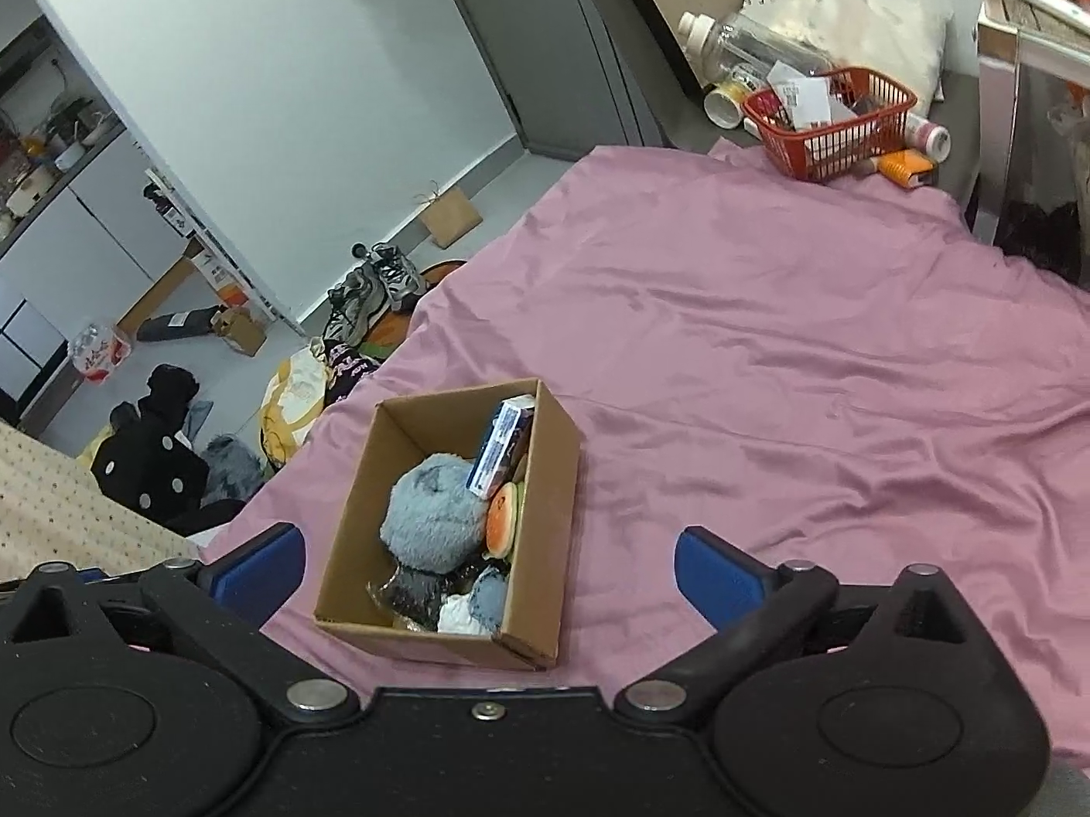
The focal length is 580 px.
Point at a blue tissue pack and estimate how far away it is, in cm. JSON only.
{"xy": [500, 449], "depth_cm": 40.8}
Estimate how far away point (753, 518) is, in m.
0.373
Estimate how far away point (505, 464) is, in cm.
41.0
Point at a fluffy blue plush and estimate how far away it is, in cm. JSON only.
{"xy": [430, 519], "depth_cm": 40.7}
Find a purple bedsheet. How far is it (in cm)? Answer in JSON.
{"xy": [782, 360], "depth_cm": 44.3}
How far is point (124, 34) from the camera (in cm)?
94.2
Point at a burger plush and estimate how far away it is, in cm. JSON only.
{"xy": [501, 519], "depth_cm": 39.2}
